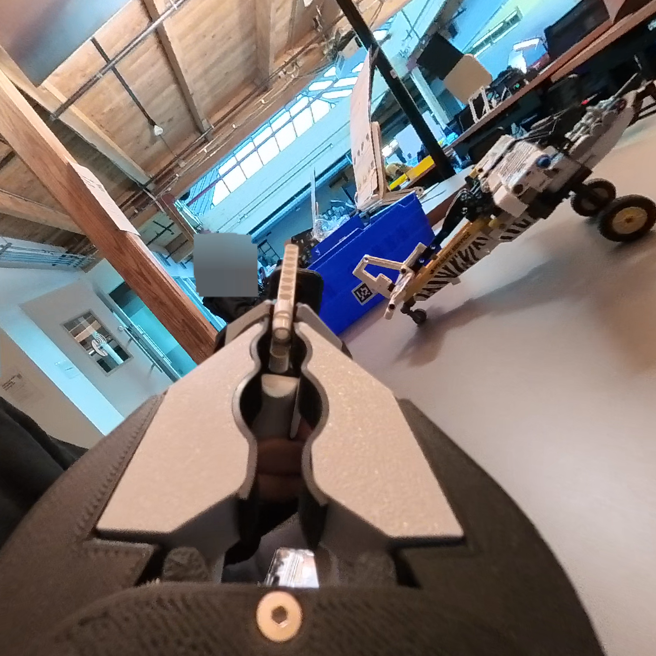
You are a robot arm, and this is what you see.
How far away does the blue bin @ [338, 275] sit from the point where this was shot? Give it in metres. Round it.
0.58
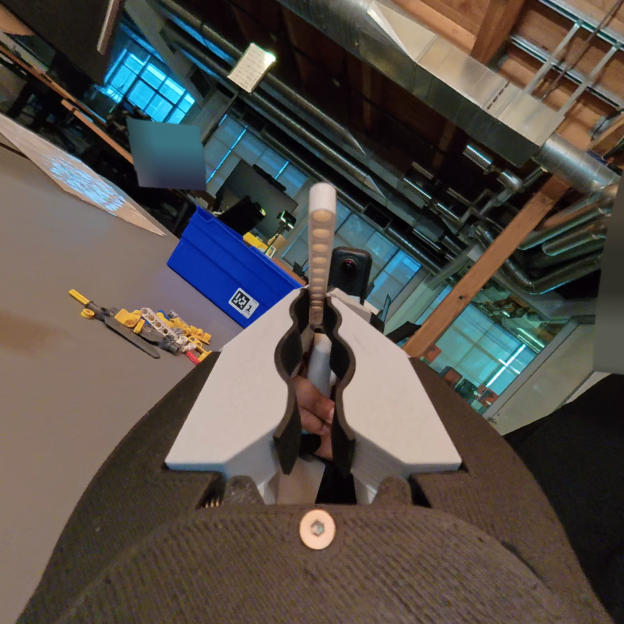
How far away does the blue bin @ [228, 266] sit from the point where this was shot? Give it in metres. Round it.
0.46
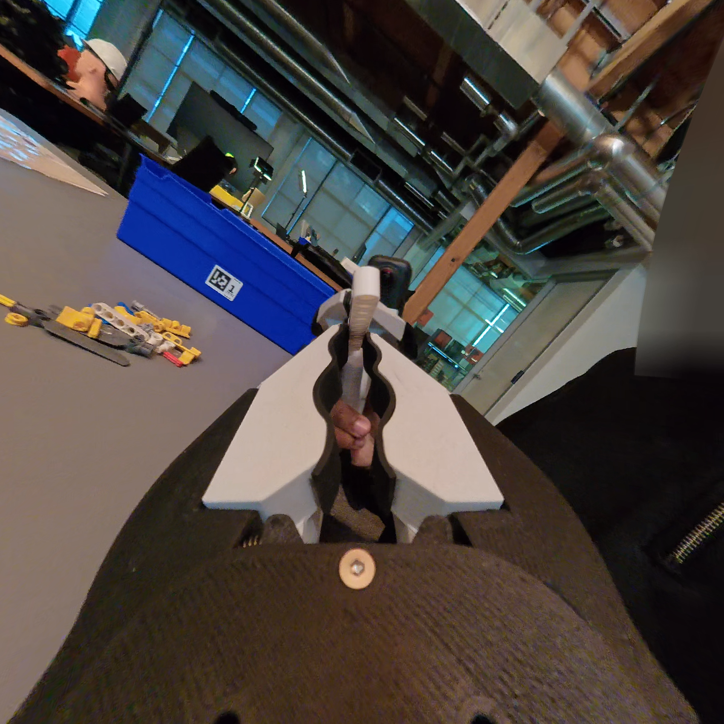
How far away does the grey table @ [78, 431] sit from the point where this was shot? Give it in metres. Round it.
0.15
